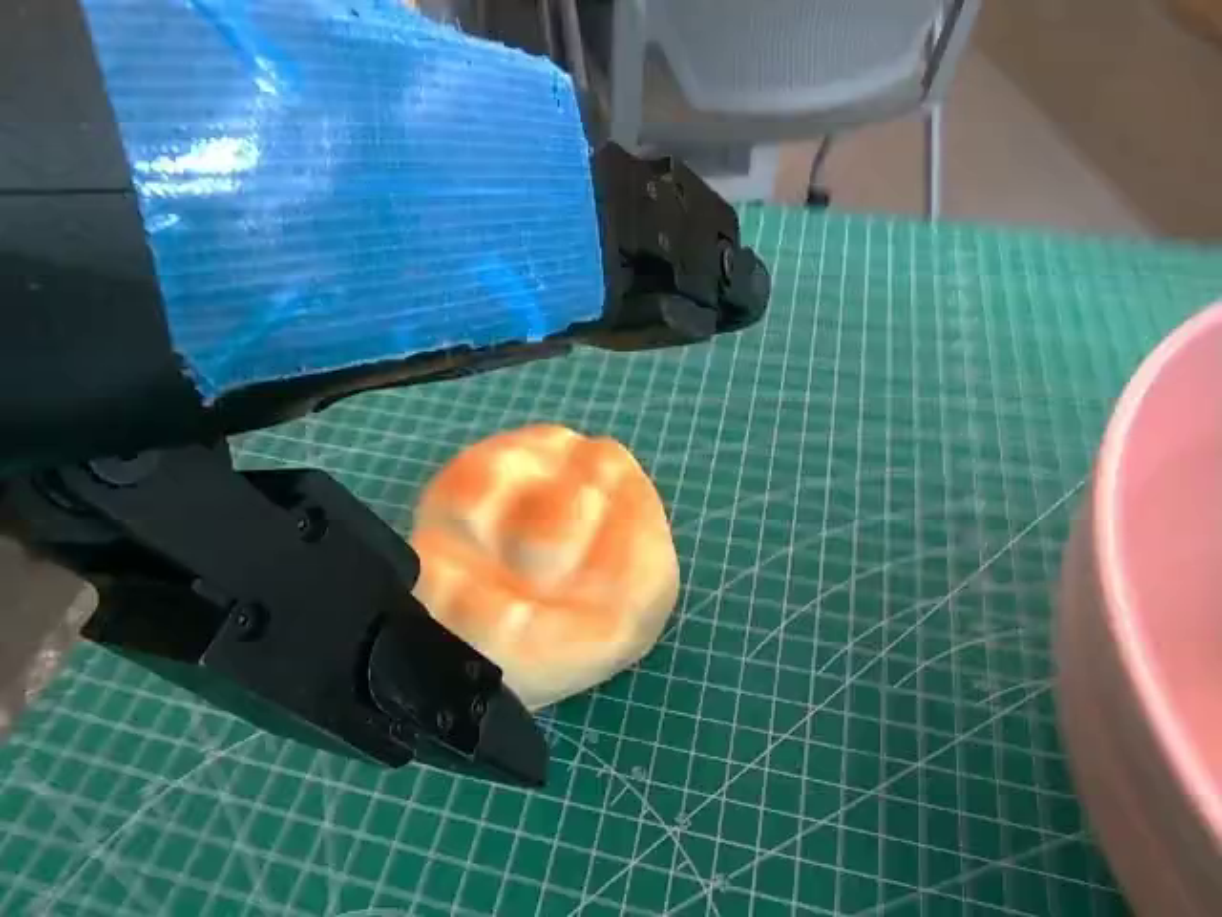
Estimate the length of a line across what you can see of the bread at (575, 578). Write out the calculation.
Real size ≈ 7.5 cm
Edges: (454, 456), (648, 651)
Size in pixels = √((648 - 454)² + (651 - 456)²) = 275 px
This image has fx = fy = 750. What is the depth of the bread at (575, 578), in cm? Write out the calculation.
Distance = focal length · real size / size in pixels = 750 · 7.5 / 275 = 20.5 cm
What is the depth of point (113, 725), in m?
0.20
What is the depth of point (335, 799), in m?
0.19
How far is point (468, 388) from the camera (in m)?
0.28
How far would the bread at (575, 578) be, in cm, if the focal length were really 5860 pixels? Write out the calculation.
Distance = focal length · real size / size in pixels = 5860 · 7.5 / 275 = 159.8 cm
